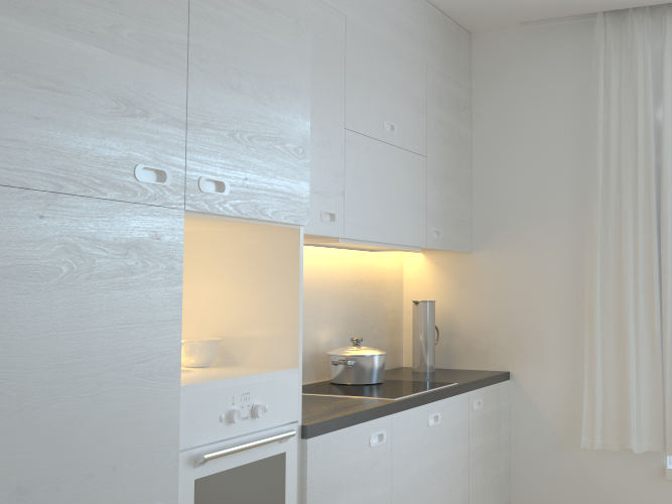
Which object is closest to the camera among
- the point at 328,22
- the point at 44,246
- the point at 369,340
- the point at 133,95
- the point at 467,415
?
the point at 44,246

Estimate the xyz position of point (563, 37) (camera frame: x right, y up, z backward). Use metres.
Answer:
(1.14, 1.08, -4.39)

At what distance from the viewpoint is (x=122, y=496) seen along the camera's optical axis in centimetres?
201

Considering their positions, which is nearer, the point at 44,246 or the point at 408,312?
the point at 44,246

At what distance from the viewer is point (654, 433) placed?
4.03 metres

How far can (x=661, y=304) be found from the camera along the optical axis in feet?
13.3

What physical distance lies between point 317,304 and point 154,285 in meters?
1.89

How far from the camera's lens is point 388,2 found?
12.2 feet

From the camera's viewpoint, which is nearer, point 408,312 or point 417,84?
point 417,84

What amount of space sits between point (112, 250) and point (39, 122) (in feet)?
1.06

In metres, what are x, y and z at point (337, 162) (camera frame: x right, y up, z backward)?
(0.00, 0.33, -3.31)

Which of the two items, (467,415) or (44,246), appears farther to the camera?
(467,415)

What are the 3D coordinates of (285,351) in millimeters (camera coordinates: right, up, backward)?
(-151, -300, -2727)

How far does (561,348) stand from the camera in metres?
4.34

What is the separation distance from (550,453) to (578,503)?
27 centimetres

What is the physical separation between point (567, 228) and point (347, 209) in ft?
4.81

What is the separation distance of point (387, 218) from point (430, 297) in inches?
43.3

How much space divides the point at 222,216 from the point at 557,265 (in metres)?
2.43

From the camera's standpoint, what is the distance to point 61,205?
186 cm

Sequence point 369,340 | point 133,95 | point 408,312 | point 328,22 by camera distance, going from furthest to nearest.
point 408,312 > point 369,340 > point 328,22 > point 133,95

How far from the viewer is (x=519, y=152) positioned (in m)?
4.48

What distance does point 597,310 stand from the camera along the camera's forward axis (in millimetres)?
4176

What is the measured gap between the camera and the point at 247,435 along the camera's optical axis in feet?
8.08
